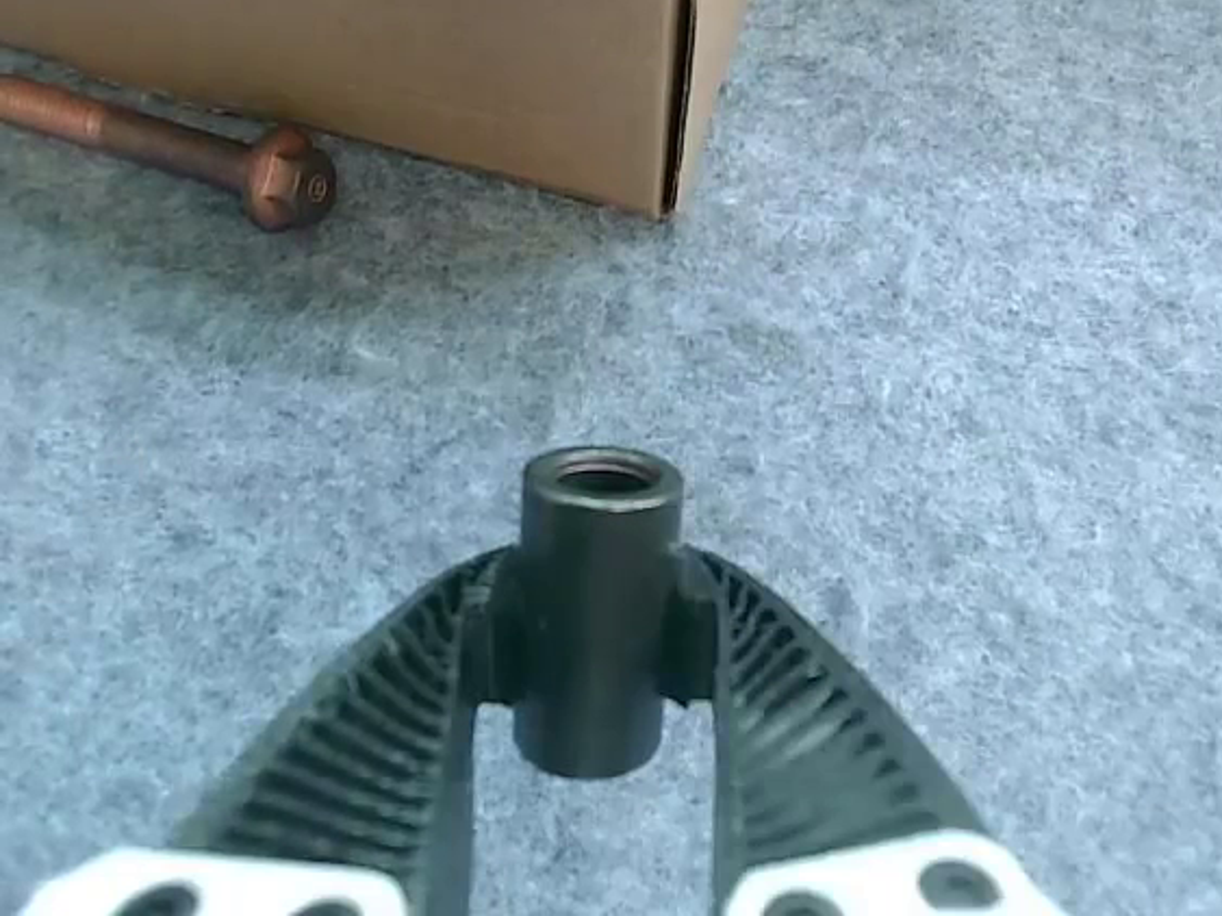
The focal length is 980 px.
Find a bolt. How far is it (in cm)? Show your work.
Location: (283, 176)
Endpoints: (58, 138), (335, 190)
Size in the image = √((335 - 58)² + (190 - 138)²) = 282 px
Real size ≈ 5.7 cm
Distance from the camera = focal length × real size / size in the image = 980 × 5.7 / 282 = 19.8 cm
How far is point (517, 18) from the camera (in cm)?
15.8
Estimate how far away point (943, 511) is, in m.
0.183
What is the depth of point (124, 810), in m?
0.152
